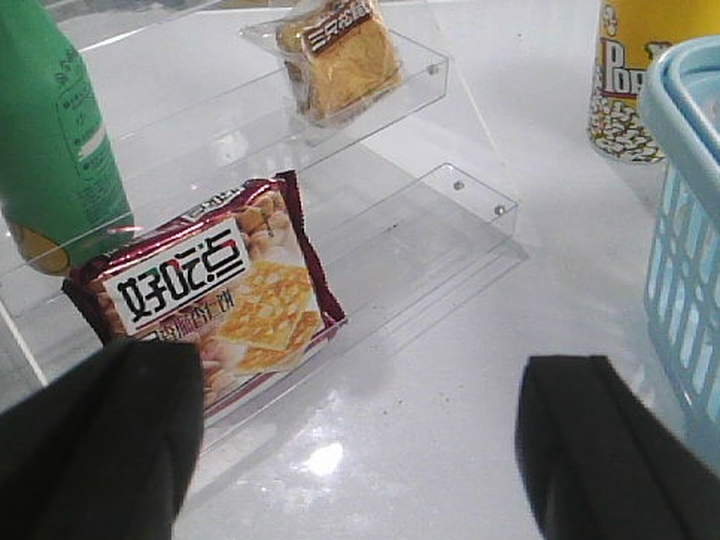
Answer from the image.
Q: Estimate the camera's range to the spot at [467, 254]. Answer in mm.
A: 568
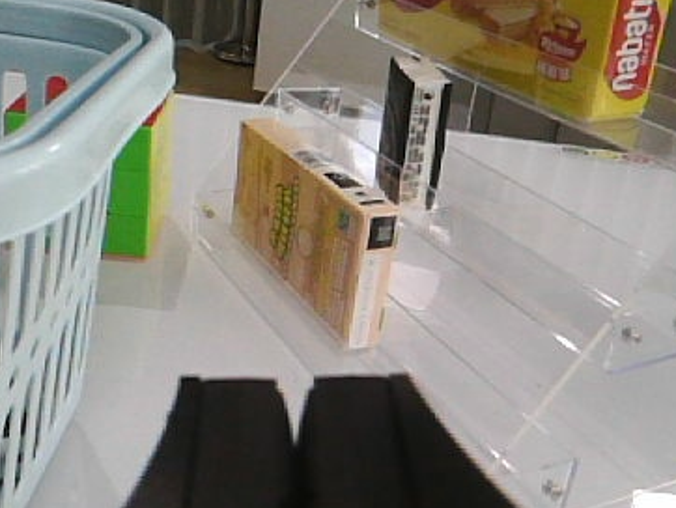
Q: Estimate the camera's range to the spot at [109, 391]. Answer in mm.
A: 452
